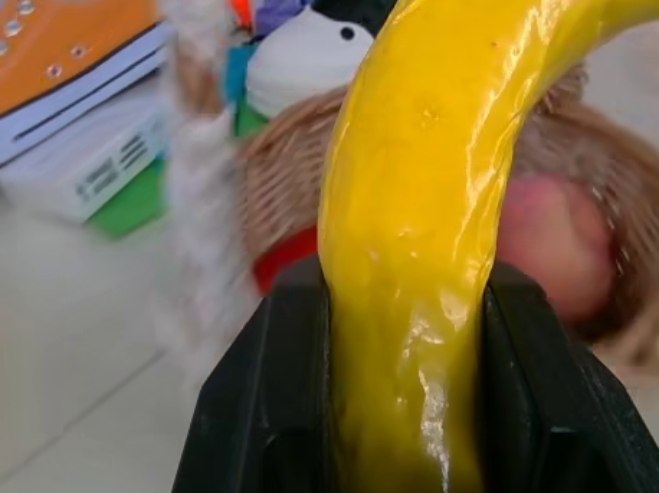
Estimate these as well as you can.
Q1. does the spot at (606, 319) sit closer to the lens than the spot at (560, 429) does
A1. No.

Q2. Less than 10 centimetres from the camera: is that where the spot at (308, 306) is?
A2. Yes.

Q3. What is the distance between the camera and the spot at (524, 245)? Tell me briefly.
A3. Its depth is about 24.4 centimetres.

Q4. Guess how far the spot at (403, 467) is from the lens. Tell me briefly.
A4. The depth is 6.9 centimetres.

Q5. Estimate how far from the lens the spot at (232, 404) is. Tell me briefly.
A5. 6.2 centimetres, roughly.

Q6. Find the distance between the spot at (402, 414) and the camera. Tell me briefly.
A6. Approximately 6.9 centimetres.

